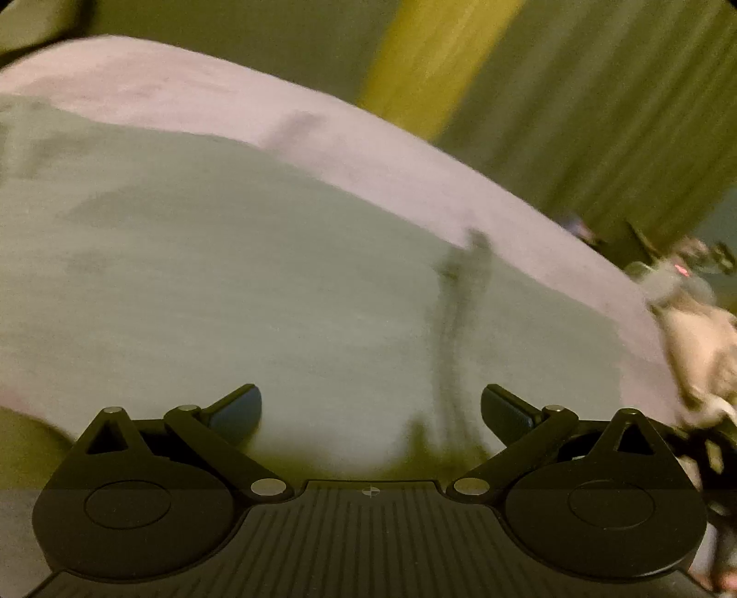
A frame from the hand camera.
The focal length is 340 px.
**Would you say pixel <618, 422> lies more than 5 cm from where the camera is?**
Yep.

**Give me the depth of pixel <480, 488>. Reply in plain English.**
In camera coordinates, pixel <480, 488> has a depth of 6.2 cm.

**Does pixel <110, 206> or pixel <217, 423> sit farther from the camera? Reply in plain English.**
Checking pixel <110, 206> against pixel <217, 423>, the farther from the camera turns out to be pixel <110, 206>.

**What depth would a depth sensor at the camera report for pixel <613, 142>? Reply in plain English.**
From where the picture was taken, pixel <613, 142> is about 107.9 cm away.

